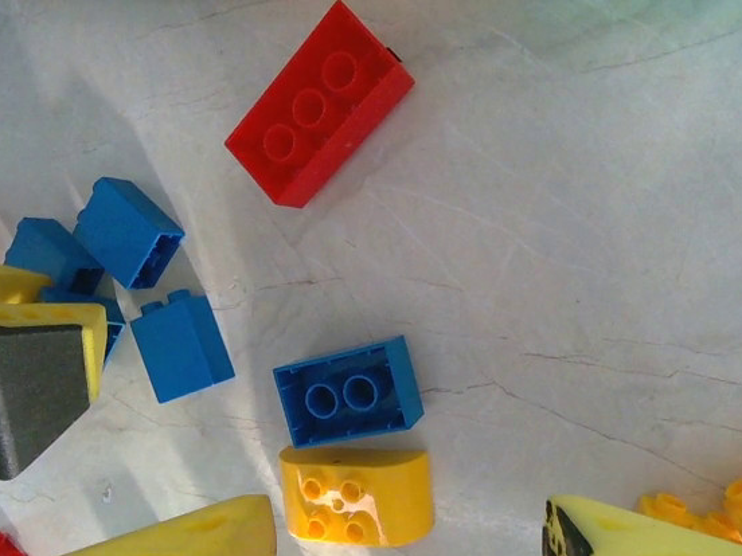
For the red lego at pixel (321, 104) and the upturned blue lego at pixel (348, 390), which is closer to the gripper's fingertips?
[A] the upturned blue lego [B] the red lego
Answer: [A]
How should the upturned blue lego at pixel (348, 390) be displaced, using the camera's left/right, up/down and forward/back directions, so that it sits where the yellow lego at pixel (356, 494) is?
[A] 0.1 inches to the right, 1.6 inches up, 0.2 inches forward [B] 0.1 inches to the right, 1.6 inches down, 0.2 inches forward
Answer: [B]
